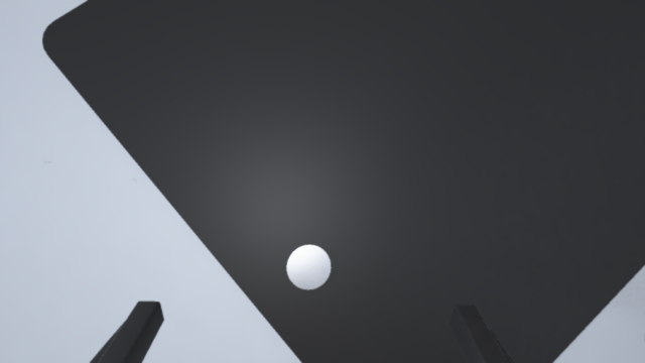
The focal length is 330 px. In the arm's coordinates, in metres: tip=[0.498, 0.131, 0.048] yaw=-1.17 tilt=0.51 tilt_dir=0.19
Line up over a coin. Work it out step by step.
Coin: at (308, 266)
Where the gripper would land: (295, 269)
Gap right in the picture ≈ 0.007 m
Gap up in the picture ≈ 0.001 m
Picture right, in the arm's axes = (cos(yaw), sin(yaw)) = (cos(-1.17), sin(-1.17)) = (0.390, -0.921)
Picture up, in the arm's axes = (-sin(yaw), cos(yaw)) = (0.921, 0.390)
Move = gap right * picture right + gap up * picture up = 0.007 * (0.390, -0.921) + 0.001 * (0.921, 0.390) = (0.004, -0.006) m
New position = tip + move = (0.498, 0.131) + (0.004, -0.006) = (0.502, 0.125) m
Distance to move = sqrt(0.004^2 + (-0.006)^2) = 0.007 m
Lined up before moving (within 0.02 m)? 0.007 < 0.02, so yes
